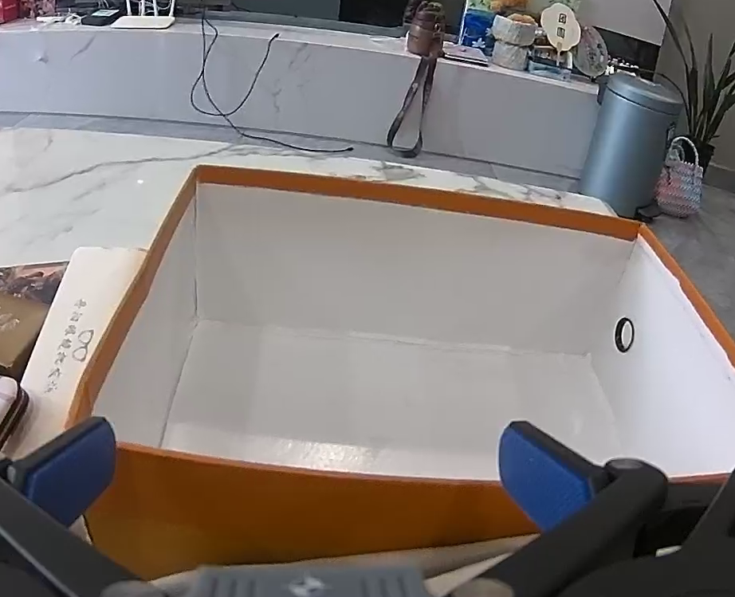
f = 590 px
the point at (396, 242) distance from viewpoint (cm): 37.4
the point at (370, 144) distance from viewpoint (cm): 185.6
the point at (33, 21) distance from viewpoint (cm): 173.2
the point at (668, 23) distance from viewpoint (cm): 178.1
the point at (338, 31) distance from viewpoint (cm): 185.1
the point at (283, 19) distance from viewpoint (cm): 186.0
